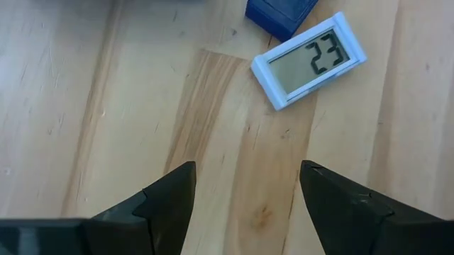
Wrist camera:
> Of two statements, 'the small white clock at (310, 59) is left of the centre' and 'the small white clock at (310, 59) is right of the centre', which is true, the second or the first?
[A] the second
[B] the first
A
> Would the small white clock at (310, 59) be left of centre in a horizontally flipped copy of this image?
[A] yes
[B] no
A
